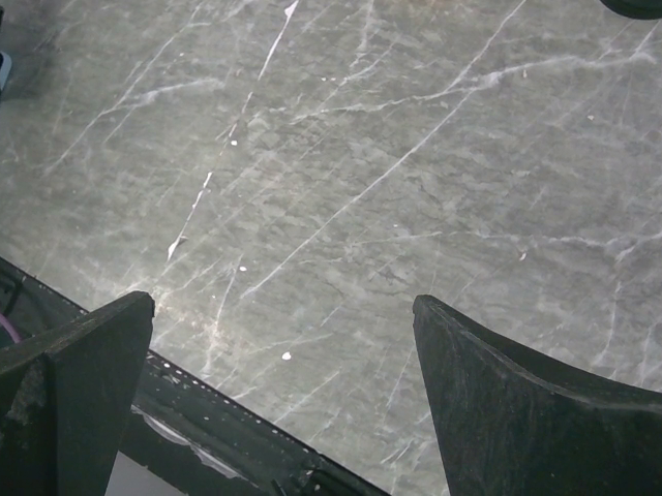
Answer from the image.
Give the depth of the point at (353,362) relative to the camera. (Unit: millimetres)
around 477 mm

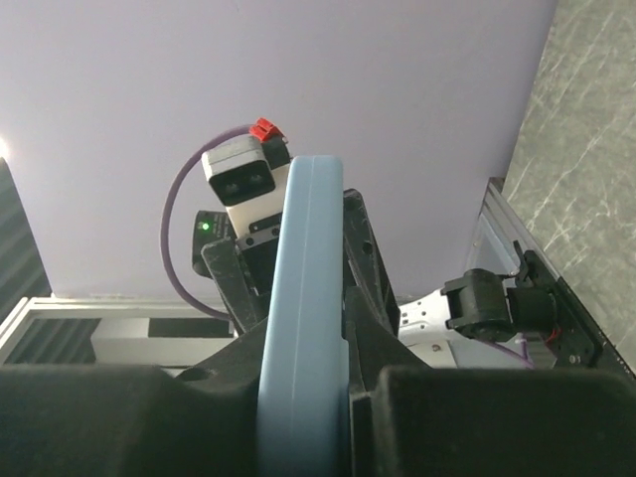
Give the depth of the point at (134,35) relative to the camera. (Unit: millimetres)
around 653 mm

